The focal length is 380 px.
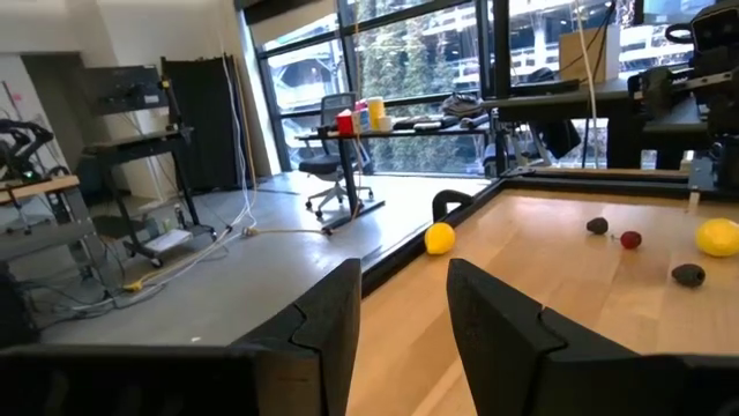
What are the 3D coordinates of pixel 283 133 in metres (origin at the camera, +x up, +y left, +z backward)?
(0.904, 1.030, -4.302)

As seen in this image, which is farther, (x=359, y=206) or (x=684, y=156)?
(x=359, y=206)

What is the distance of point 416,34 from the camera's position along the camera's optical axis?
3.331 metres

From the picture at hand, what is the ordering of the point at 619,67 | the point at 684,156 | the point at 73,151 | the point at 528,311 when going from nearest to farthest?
1. the point at 528,311
2. the point at 684,156
3. the point at 619,67
4. the point at 73,151

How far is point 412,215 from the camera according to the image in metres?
2.714

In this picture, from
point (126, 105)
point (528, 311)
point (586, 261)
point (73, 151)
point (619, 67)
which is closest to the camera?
point (528, 311)

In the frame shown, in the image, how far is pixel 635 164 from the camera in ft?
2.823

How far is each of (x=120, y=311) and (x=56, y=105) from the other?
2758 mm

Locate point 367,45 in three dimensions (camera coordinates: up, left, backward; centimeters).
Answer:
(159.3, 4.9, -357.0)

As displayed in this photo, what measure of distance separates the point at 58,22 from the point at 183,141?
2143 mm

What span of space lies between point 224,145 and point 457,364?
13.047 ft

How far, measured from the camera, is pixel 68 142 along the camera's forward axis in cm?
361.1

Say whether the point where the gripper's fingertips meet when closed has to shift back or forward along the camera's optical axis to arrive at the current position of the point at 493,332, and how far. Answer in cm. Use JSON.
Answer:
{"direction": "back", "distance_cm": 3.5}

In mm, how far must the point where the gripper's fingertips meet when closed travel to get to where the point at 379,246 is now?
2198

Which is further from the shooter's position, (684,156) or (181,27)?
(181,27)

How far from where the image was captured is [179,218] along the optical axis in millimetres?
2895

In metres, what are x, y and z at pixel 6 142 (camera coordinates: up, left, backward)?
(0.391, 2.070, -2.092)

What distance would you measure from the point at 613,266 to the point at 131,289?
249.5 centimetres

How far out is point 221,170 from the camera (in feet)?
12.826

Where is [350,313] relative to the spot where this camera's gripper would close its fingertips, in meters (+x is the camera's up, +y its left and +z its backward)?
(-0.004, 0.015, 0.026)

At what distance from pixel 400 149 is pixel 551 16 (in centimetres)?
164.1

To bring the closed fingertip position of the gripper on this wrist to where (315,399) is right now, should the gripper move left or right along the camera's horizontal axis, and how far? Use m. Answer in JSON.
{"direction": "left", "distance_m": 0.019}

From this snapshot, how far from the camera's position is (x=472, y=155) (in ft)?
11.030

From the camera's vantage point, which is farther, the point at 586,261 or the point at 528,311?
the point at 586,261

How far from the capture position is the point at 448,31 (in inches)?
126.38

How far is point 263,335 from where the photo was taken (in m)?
0.063

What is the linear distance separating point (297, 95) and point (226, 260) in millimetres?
2351
